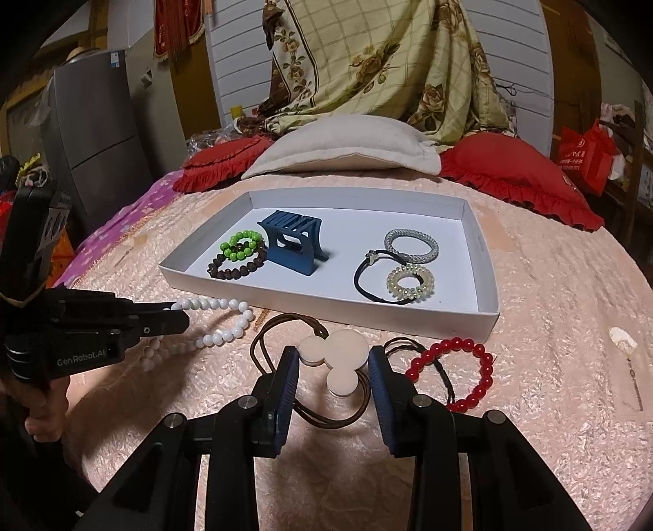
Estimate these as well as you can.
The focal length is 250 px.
Could you check which is nearer to the camera, point x=392, y=98 or point x=363, y=271?
A: point x=392, y=98
B: point x=363, y=271
Answer:
B
Tell me the distance from the camera to point x=190, y=416.
A: 6 in
B: 3 in
Answer:
A
How far is point x=312, y=351 from me, looking through this camera?
A: 22 in
B: 2 in
C: 5 in
D: 10 in
Answer:
C
Point x=358, y=400 and point x=189, y=124: which one is nearer to the camera?
A: point x=358, y=400
B: point x=189, y=124
Answer:
A
What's the depth to point x=245, y=108?
A: 16 in
B: 41 in
C: 26 in
Answer:
B
How far does point x=358, y=400 sit from point x=190, y=416?
A: 9 in
B: 5 in
Answer:
B
